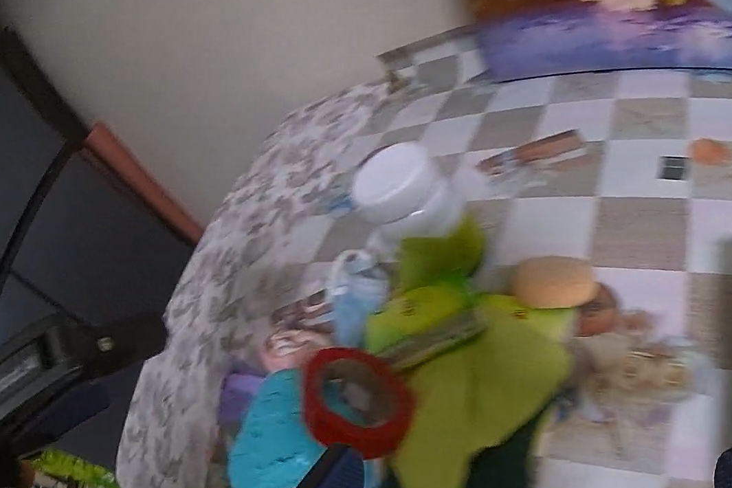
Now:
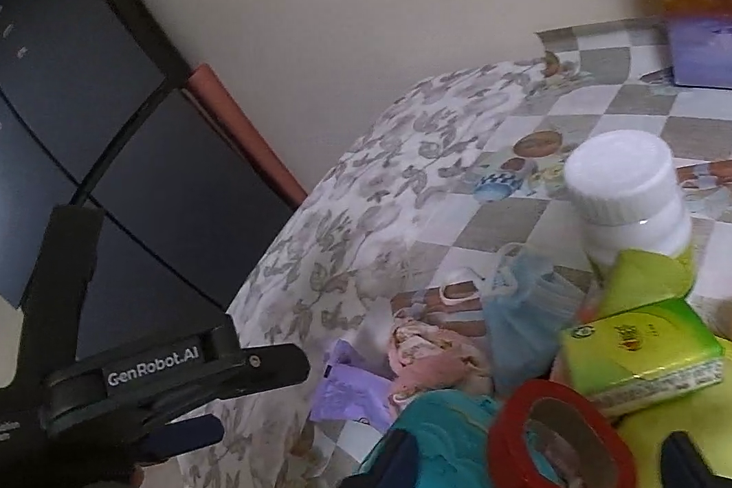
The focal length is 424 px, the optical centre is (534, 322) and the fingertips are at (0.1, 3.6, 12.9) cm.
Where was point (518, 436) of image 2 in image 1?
[316, 387]
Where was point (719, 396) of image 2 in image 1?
[492, 342]
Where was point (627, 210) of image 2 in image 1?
[397, 208]
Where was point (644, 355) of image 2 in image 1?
[417, 317]
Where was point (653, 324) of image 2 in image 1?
[431, 293]
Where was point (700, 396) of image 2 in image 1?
[474, 344]
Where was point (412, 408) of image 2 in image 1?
[265, 387]
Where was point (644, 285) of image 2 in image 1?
[428, 264]
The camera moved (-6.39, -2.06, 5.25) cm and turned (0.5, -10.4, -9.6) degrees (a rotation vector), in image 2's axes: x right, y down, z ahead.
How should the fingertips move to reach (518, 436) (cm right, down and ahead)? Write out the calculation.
Same point in image 1: (316, 387)
Lens distortion: too large to triangulate
Depth by eye ≈ 13.0 cm
Right of the camera = (x - centre x) * depth / focal length = (518 - 534) * 13.0 / 424 = -0.5 cm
Down from the camera = (y - centre y) * depth / focal length = (436 - 322) * 13.0 / 424 = 3.5 cm
Offset = (right, down, depth) - fingertips = (-0.5, 3.5, 13.0) - (0.1, 3.6, 12.9) = (-0.6, -0.1, 0.1) cm
Between the fingers? yes
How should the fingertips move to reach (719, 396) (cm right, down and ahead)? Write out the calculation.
Same point in image 1: (492, 342)
Lens distortion: too large to triangulate
Depth by eye ≈ 17.0 cm
Right of the camera ≈ 8.1 cm
Down from the camera ≈ 3.2 cm
Offset = (right, down, depth) - fingertips = (8.1, 3.2, 17.0) - (0.1, 3.6, 12.9) = (8.0, -0.4, 4.1) cm
Between the fingers? no
